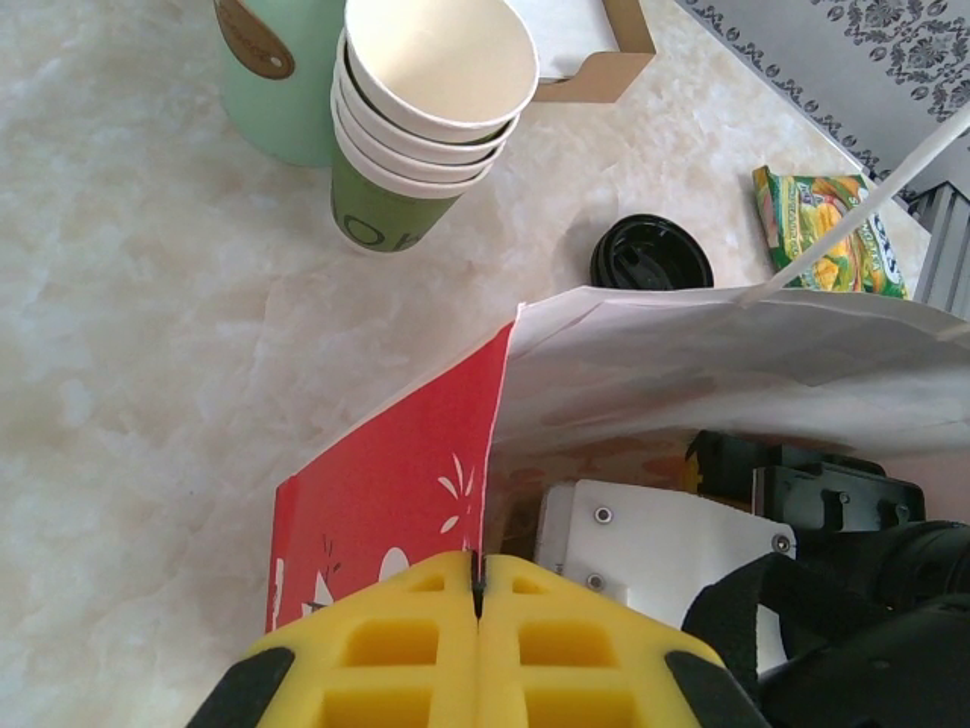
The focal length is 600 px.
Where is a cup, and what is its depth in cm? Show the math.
Pixel: (449, 69)
Opposite edges: (352, 72), (538, 72)
Size in pixels = 538 - 352 = 186 px
True size: about 8.4 cm
Distance = focal length * true size / size in pixels = 600 * 8.4 / 186 = 27.1 cm
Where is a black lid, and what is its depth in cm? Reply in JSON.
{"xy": [644, 254], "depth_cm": 44.8}
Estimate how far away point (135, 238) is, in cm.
34.2
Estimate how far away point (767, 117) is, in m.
0.570
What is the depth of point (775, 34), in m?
0.622
